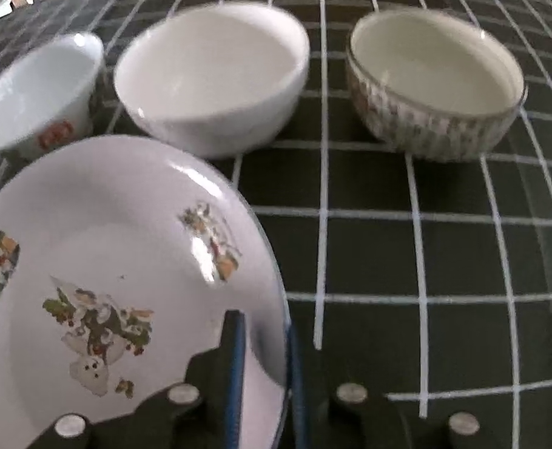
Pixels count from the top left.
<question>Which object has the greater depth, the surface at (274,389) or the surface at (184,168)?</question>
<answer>surface at (184,168)</answer>
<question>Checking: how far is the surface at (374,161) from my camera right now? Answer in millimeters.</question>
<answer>209</answer>
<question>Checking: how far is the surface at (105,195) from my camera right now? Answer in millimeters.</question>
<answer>155</answer>
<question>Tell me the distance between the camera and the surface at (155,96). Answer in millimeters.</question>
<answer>208</answer>
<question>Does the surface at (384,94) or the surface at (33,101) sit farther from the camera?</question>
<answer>surface at (33,101)</answer>
